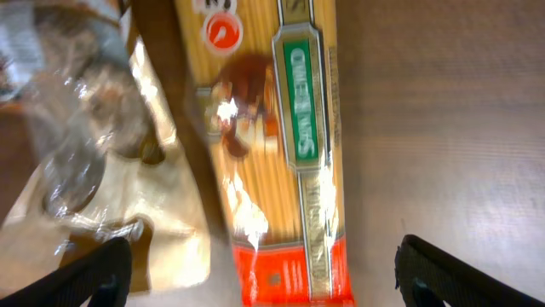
(1) In gripper-forward terms, how far away is the pasta packet at (281, 128) from the tips (inches)? Answer in JSON.
Solution: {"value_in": 3.0}
(2) sideways + vertical offset from gripper axis to the pasta packet at (281, 128)
Report lengths in inches. Answer in JSON. Count left and up as positive.
Solution: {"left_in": -0.2, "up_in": 0.7}
